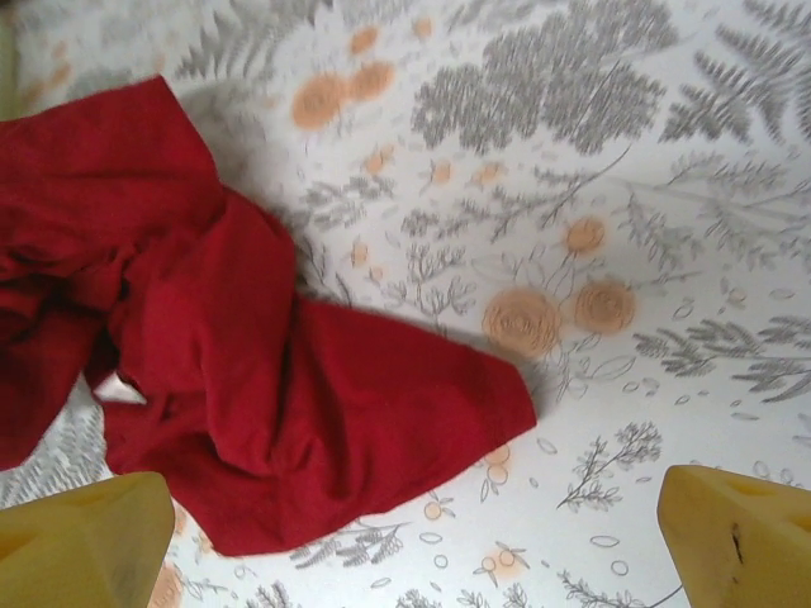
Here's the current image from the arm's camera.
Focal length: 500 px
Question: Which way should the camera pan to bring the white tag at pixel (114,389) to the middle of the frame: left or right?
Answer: Left

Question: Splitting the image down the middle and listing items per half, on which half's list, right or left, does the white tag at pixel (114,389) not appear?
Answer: Right

